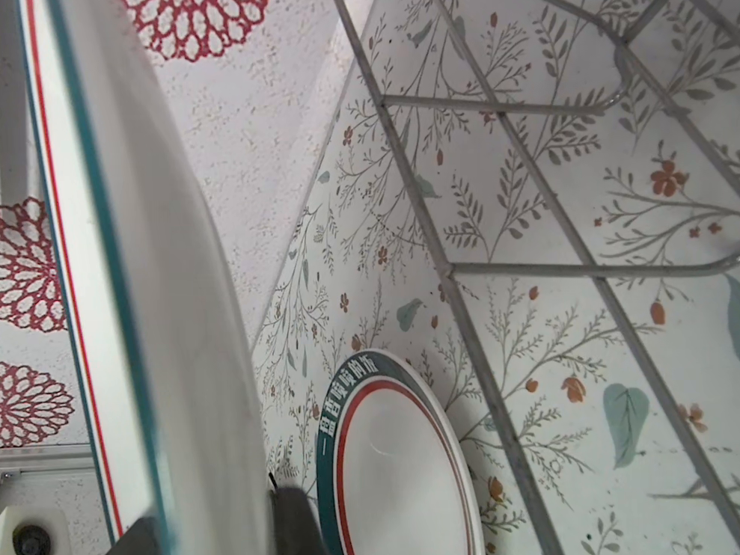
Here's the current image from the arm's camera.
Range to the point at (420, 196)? roughly 35.6 cm
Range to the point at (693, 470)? roughly 22.5 cm
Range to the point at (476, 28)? roughly 33.0 cm
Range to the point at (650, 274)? roughly 23.6 cm
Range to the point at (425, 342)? roughly 36.9 cm
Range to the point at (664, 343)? roughly 23.4 cm
